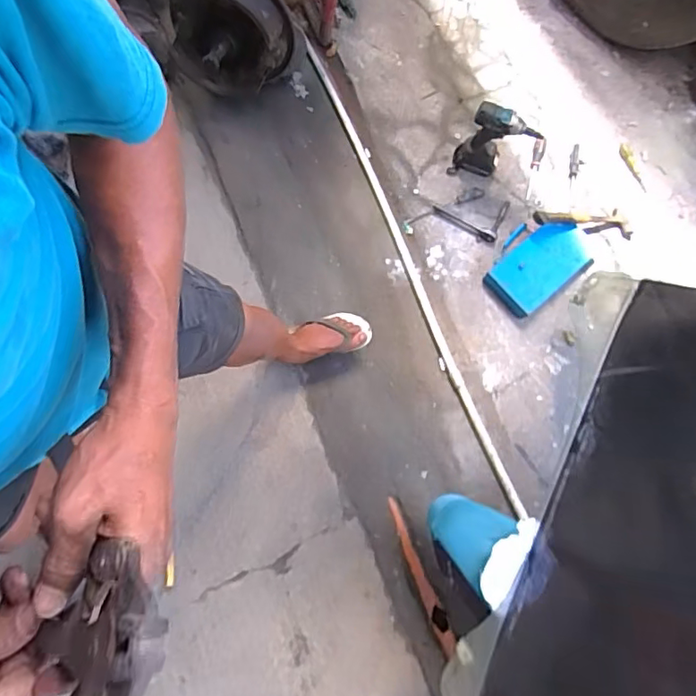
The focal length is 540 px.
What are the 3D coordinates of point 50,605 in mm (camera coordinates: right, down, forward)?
(-171, 142, 335)

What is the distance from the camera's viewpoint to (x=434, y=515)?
45.97 inches

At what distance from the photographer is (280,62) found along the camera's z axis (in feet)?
4.35

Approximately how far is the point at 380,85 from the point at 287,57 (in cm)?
31.3

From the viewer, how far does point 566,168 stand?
1495 millimetres

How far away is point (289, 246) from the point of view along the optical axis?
4.652ft

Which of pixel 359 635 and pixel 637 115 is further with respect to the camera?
pixel 637 115

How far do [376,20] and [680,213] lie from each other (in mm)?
1049

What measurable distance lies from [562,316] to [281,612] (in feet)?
3.16

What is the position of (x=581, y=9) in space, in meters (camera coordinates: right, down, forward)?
(0.734, -1.064, 1.555)

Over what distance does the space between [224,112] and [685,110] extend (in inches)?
53.55

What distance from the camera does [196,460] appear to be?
51.42 inches

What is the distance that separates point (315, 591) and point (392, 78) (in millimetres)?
1355

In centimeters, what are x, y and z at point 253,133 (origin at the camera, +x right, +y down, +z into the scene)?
(-26.5, -60.5, 141.8)

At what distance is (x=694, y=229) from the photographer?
1502 millimetres

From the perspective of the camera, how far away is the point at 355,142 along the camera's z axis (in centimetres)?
147.9

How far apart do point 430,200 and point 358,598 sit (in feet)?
3.22

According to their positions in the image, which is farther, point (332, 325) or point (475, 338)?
point (475, 338)

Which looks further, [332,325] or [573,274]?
[573,274]

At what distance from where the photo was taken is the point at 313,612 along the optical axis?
1.29 metres

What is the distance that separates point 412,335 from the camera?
141.4 centimetres
